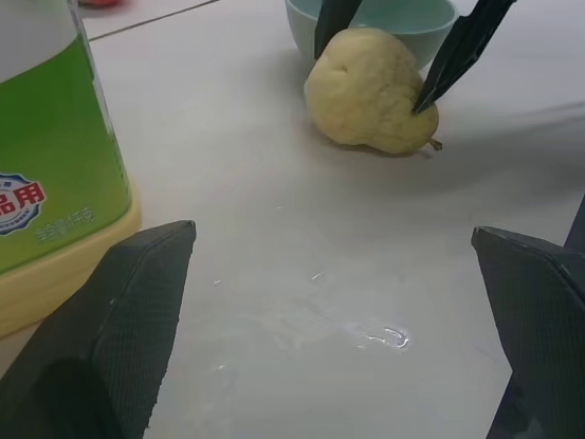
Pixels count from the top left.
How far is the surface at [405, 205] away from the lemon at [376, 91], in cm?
7 cm
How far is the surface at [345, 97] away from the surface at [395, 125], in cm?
3 cm
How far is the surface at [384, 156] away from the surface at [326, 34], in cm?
9 cm
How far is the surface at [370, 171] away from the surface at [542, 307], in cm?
20 cm
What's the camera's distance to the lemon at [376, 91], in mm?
237 mm
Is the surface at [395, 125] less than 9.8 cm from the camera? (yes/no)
no
